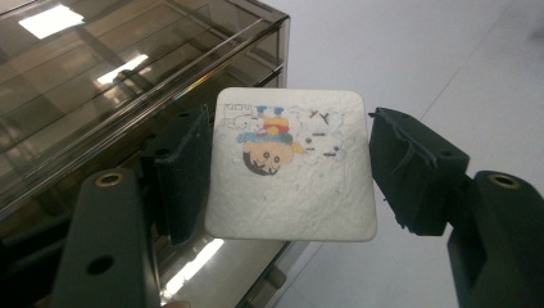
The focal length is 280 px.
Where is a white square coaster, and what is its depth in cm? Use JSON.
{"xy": [291, 186], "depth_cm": 8.7}
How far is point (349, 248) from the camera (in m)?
0.19
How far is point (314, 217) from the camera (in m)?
0.09
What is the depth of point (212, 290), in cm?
17.7
